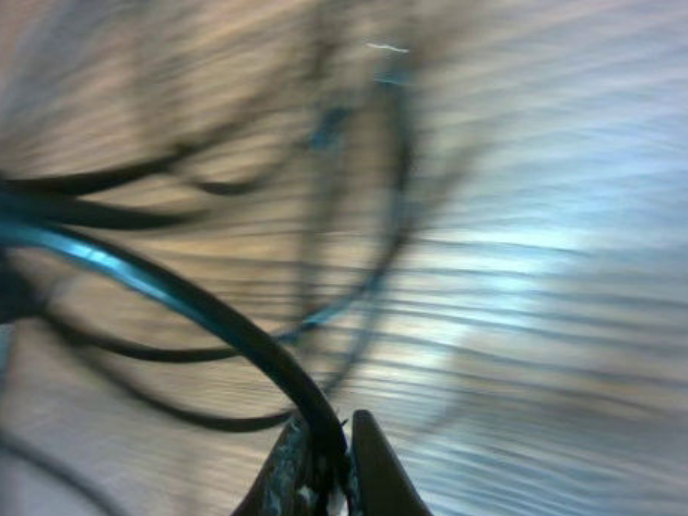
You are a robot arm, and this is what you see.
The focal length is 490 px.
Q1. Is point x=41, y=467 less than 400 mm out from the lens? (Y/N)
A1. Y

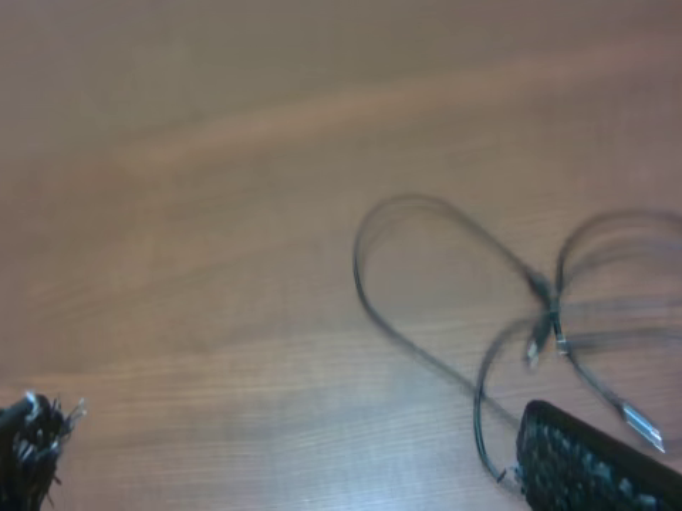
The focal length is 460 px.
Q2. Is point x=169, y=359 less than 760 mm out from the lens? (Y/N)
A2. Y

